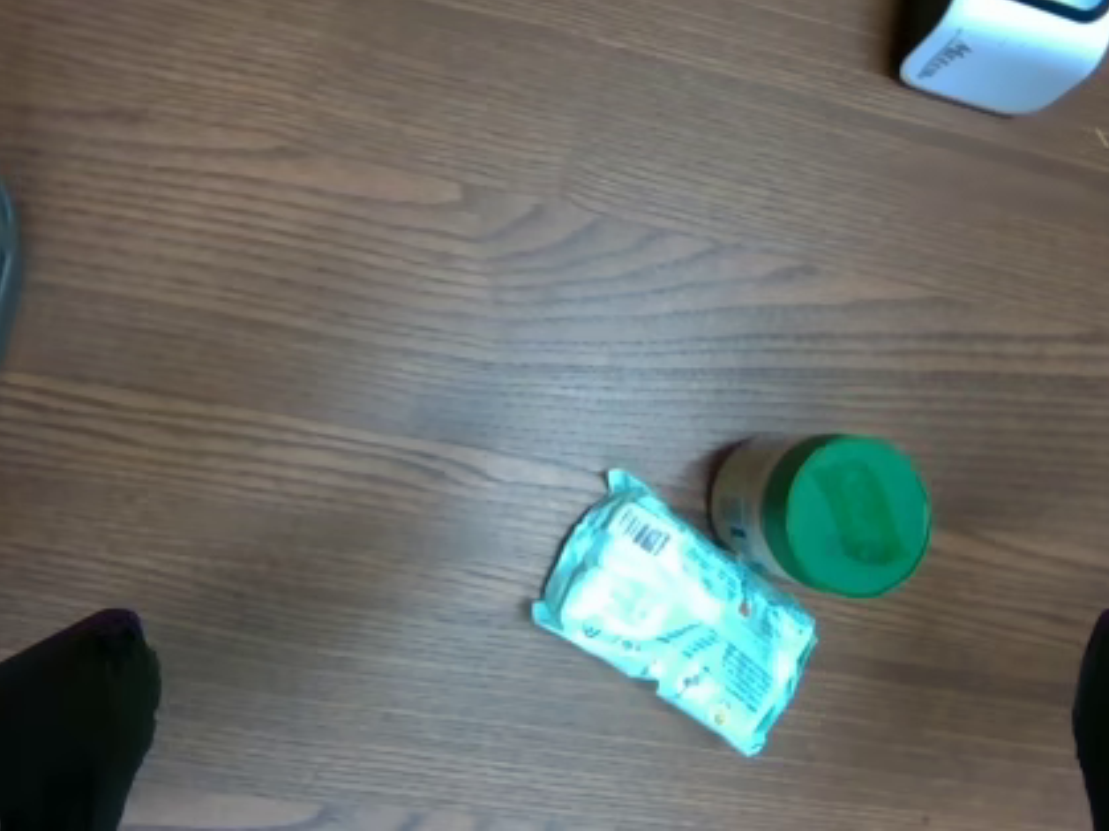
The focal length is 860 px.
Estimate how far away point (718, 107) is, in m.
0.44
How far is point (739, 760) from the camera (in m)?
0.41
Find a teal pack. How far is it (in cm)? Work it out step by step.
Position in the image: (657, 604)
Endpoints: (570, 540), (796, 682)
Span in pixels = sqrt((796 - 570)**2 + (682 - 540)**2) = 267 px
Real span ~ 12.0 cm
Distance from the camera = focal length * real span / span in pixels = 860 * 12.0 / 267 = 38.7 cm
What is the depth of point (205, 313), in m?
0.38
